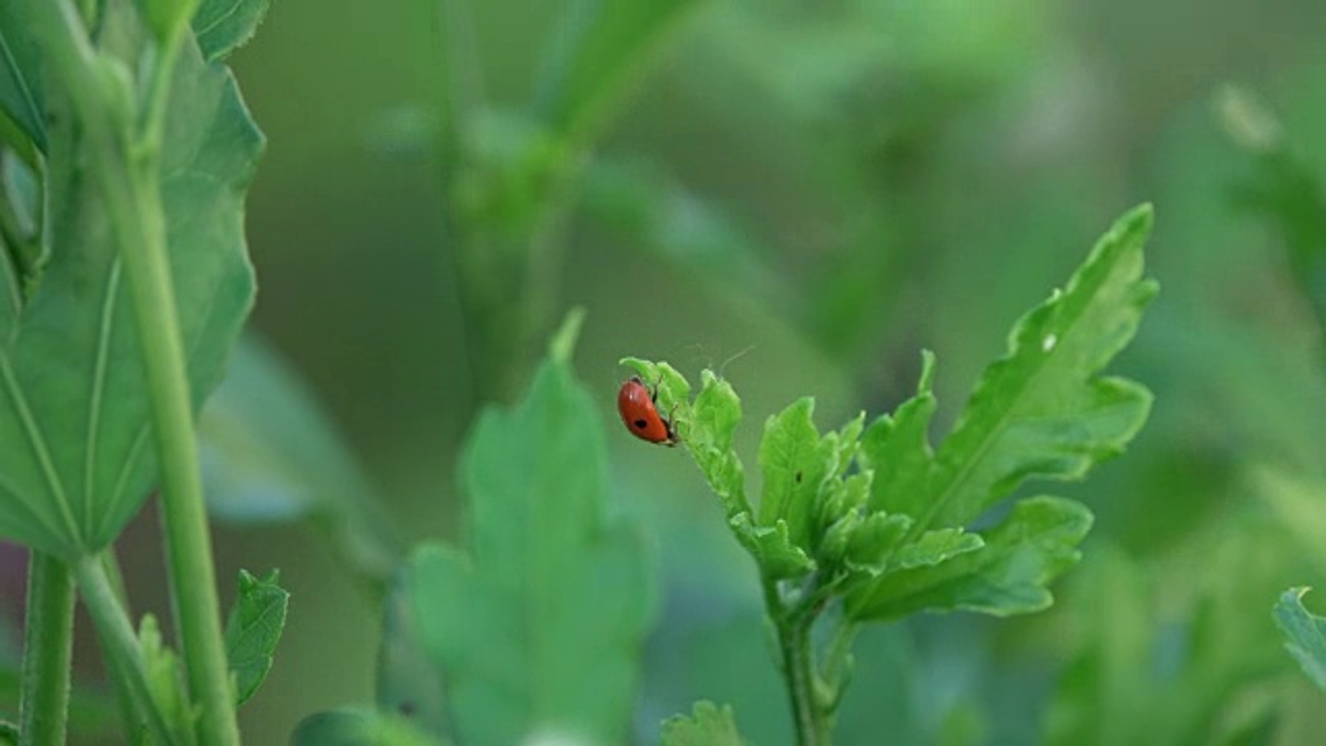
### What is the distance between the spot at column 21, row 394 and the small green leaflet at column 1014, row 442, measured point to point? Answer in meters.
0.070 m

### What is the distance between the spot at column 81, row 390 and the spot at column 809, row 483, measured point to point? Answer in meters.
0.051 m

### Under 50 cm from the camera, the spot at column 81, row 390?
Yes

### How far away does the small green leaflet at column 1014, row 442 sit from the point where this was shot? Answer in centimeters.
21.6 cm

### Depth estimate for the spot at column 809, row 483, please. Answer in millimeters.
210 mm

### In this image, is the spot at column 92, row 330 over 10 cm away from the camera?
Yes

